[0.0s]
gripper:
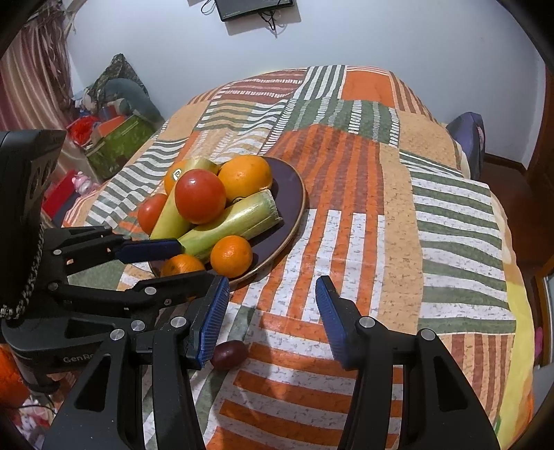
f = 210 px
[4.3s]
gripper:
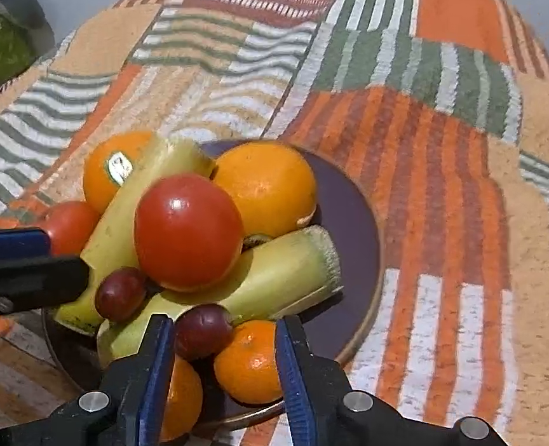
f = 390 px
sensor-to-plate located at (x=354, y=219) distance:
210 millimetres
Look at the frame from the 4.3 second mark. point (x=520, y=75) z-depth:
345 millimetres
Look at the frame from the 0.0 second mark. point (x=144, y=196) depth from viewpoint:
347 millimetres
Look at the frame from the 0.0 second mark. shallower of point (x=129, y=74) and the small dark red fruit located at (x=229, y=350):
the small dark red fruit located at (x=229, y=350)
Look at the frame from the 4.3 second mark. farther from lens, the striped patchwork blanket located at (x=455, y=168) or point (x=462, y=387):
the striped patchwork blanket located at (x=455, y=168)
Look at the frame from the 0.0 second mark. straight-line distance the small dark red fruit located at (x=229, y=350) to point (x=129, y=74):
1806 millimetres
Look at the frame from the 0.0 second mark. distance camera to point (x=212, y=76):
1067 millimetres
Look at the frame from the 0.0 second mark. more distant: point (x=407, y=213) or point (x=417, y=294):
point (x=407, y=213)
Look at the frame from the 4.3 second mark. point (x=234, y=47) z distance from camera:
396 millimetres
